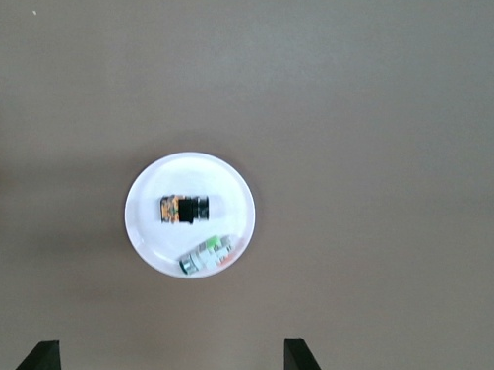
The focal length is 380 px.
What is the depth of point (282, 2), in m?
0.486
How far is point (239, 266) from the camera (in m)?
0.580
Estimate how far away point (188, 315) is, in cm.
60.0
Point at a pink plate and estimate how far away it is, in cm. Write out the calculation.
Position in the image: (234, 182)
Edges: (124, 215), (255, 215)
Span in pixels = 255 - 124 = 131 px
Physical span ~ 18.7 cm
Distance = focal length * physical span / span in pixels = 380 * 18.7 / 131 = 54.2 cm
